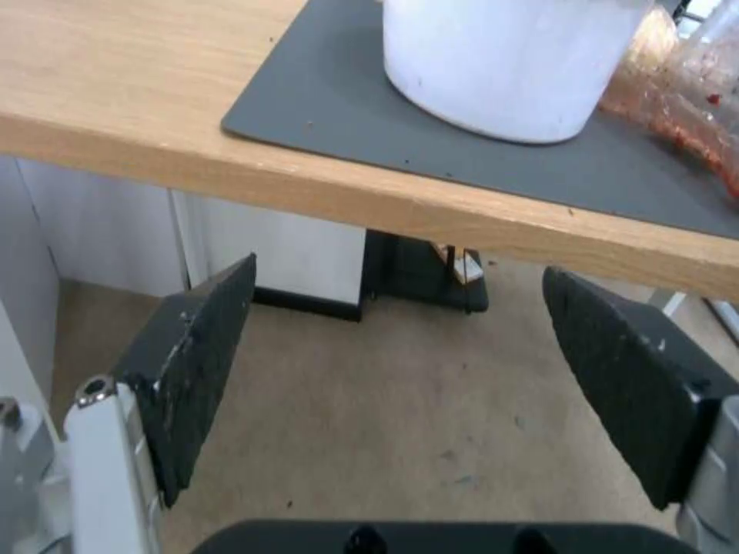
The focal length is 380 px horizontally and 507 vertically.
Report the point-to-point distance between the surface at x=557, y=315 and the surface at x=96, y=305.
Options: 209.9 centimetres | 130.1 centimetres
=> 130.1 centimetres
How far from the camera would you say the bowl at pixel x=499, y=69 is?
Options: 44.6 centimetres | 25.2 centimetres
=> 25.2 centimetres
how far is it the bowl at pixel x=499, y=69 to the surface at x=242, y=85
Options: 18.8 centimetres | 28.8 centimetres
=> 18.8 centimetres
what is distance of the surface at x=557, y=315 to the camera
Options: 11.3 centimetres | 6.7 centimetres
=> 11.3 centimetres
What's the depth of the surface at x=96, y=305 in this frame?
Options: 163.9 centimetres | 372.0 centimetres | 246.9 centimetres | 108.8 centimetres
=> 108.8 centimetres
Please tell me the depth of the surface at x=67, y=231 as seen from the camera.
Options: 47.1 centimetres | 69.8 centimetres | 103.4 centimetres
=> 103.4 centimetres
